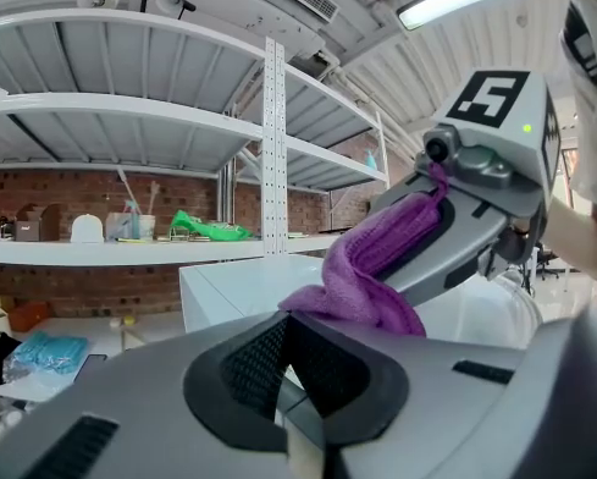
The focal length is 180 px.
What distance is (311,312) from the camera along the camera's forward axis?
9.8 centimetres

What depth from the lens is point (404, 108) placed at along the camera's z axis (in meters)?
2.28

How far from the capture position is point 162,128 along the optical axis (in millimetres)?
502

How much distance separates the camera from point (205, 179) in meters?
1.06

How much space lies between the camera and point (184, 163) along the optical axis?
858mm

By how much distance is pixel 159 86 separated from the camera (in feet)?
2.11

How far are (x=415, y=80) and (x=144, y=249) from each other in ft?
10.07

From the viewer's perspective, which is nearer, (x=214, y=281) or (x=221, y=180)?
(x=214, y=281)

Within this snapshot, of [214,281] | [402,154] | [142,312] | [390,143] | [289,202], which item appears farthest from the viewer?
[402,154]

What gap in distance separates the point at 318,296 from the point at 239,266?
11.05 inches

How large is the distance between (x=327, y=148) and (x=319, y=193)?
464 millimetres

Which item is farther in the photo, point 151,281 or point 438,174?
point 151,281

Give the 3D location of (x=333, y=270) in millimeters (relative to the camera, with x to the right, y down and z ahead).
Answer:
(20, 18, 103)

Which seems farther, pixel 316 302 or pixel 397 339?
pixel 316 302

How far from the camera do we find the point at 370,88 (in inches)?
75.22

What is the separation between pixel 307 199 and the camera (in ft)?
5.44

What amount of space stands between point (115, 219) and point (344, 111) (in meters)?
1.37

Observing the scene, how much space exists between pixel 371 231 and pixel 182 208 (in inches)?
46.08

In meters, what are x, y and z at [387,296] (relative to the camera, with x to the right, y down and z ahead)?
(0.046, 0.030, 0.089)

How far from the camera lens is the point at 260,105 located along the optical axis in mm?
986

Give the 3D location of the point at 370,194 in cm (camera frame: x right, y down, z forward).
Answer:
(101.2, -61.1, 244.3)

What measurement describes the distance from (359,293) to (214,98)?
1278 mm

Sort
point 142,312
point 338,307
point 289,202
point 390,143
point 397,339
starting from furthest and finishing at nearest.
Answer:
point 390,143, point 289,202, point 142,312, point 338,307, point 397,339
